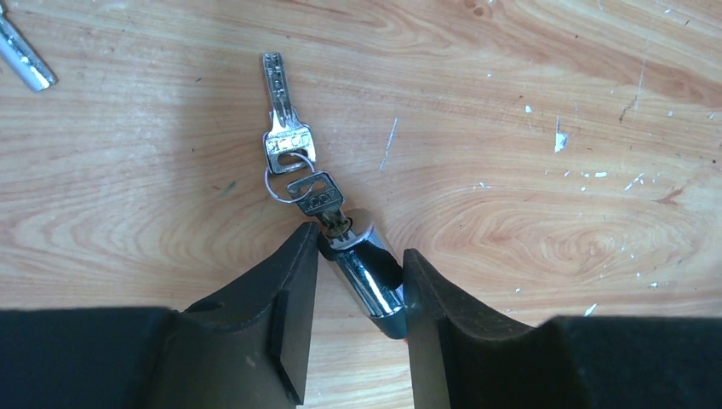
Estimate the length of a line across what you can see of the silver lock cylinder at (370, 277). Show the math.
Actual size: about 2.3 cm
Endpoints: (350, 292), (396, 260)
Size in the image = sqrt((396 - 350)^2 + (292 - 260)^2) = 56 px
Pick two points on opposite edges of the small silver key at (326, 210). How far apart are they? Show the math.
Actual size: about 2.6 cm
Endpoints: (305, 177), (341, 232)
Size in the image = sqrt((341 - 305)^2 + (232 - 177)^2) = 66 px
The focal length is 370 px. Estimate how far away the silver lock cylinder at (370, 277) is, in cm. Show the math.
Depth = focal length * actual size / size in the image = 370 * 2.3 / 56 = 15.2 cm
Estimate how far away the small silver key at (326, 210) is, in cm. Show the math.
Depth = focal length * actual size / size in the image = 370 * 2.6 / 66 = 14.6 cm
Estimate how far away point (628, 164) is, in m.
0.208
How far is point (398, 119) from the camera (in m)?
0.148
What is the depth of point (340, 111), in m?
0.138
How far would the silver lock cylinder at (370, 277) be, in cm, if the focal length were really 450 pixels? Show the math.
Depth = focal length * actual size / size in the image = 450 * 2.3 / 56 = 18.5 cm
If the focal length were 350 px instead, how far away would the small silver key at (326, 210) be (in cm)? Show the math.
Depth = focal length * actual size / size in the image = 350 * 2.6 / 66 = 13.8 cm
